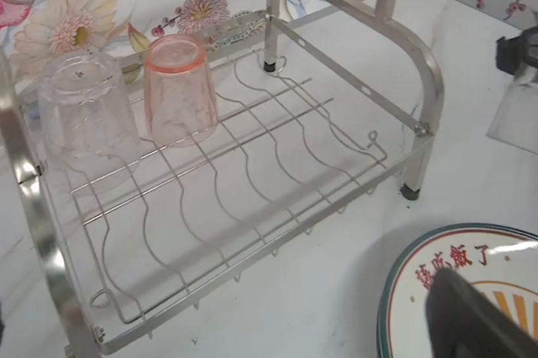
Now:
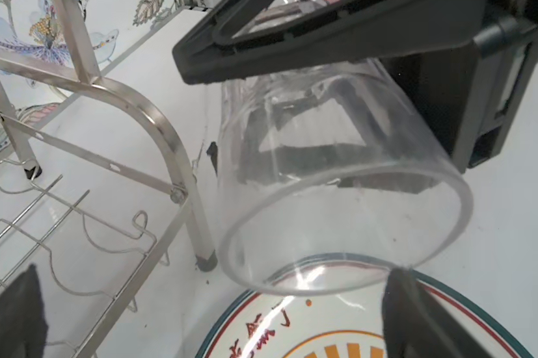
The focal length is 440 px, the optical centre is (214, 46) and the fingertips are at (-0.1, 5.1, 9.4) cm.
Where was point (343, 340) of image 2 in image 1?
[531, 298]
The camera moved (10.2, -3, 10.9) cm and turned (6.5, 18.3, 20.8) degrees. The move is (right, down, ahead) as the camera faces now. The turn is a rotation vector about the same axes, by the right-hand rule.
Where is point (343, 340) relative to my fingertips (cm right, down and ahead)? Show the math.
Match in image 1: (531, 298)
Lens distortion: small
With the camera's turn undone = (531, 298) rotated by (-6.5, -18.3, -20.8) degrees = (429, 222)
Parallax in y = 222 − 340 = -118 px
Pixels from centre = 222 − 46 = 176 px
Depth = (focal length × move down − pixels from centre × move ahead) / parallax = (440 × (-3) − 176 × 10.9) / (-118) = (-1320 − 1918.4) / (-118) = -3238.4 / (-118) = 27.4 cm
Right of the camera ≈ 8.1 cm
Down from the camera ≈ 17.2 cm
Offset = (right, down, depth) − fingertips = (8.1, 17.2, 27.4) − (-0.1, 5.1, 9.4) = (8.2, 12.1, 18.0) cm
If I closed now, would that point be between the fingertips? no
